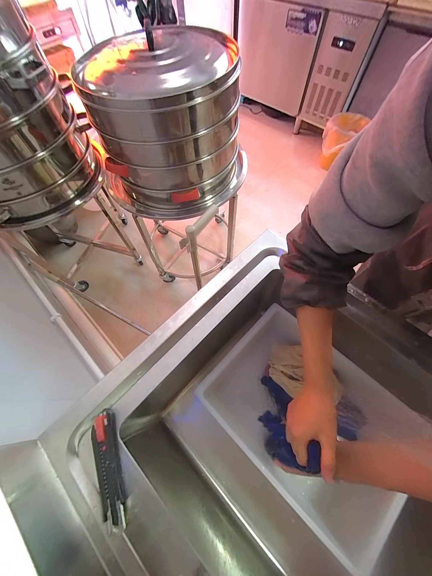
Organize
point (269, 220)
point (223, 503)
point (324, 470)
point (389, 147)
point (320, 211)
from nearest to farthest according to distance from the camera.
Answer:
point (389, 147) → point (320, 211) → point (324, 470) → point (223, 503) → point (269, 220)

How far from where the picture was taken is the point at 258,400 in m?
0.55

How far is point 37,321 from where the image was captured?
2.716 ft

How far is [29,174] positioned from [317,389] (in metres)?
1.07

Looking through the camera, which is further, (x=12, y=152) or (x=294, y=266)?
(x=12, y=152)

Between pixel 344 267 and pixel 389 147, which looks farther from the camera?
pixel 344 267

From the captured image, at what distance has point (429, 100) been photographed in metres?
0.14

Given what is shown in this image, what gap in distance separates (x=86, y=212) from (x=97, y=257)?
1.297 ft

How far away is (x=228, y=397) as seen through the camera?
1.801 ft

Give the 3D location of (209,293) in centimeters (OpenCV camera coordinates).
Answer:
(-1.4, 1.0, 41.9)

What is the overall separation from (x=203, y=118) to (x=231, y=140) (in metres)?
0.16

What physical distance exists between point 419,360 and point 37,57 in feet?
3.91

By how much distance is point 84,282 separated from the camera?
1267 mm

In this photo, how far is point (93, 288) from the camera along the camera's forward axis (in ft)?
4.19

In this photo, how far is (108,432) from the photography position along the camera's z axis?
0.32 metres

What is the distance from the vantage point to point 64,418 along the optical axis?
0.35 m

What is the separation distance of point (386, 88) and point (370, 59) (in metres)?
0.29

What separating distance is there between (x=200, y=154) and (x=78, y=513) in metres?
0.78

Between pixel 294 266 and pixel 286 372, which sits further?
pixel 286 372

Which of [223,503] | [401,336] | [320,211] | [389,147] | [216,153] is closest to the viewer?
[389,147]

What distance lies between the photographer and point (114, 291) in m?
1.30

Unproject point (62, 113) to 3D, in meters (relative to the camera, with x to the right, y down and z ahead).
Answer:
(-0.554, -0.630, 0.779)

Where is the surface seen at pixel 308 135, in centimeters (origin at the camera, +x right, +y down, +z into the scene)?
(82.4, -135.5, 192.1)
